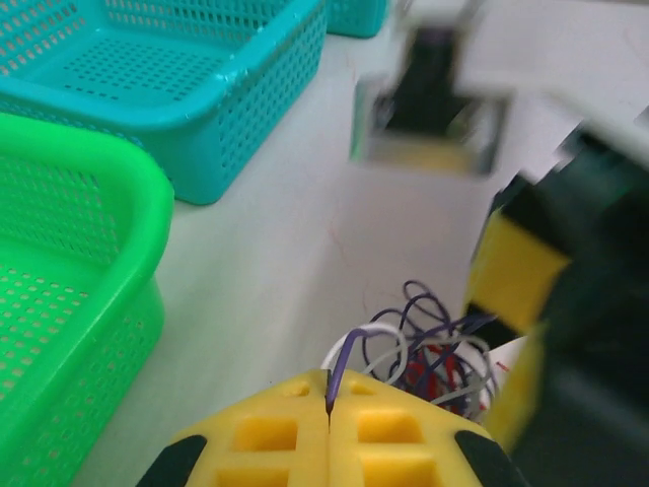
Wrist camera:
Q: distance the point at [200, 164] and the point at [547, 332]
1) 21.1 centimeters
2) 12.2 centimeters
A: 1)
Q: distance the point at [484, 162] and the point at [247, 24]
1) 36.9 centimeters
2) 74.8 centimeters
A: 1)
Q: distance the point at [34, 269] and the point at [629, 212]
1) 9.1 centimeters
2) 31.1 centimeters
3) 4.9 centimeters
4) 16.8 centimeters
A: 2)
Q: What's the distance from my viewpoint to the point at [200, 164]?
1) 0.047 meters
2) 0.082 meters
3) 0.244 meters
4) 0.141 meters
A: 3)
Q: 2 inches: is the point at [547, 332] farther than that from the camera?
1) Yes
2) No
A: 1)
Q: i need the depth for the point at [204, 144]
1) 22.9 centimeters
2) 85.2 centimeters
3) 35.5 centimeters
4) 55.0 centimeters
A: 1)
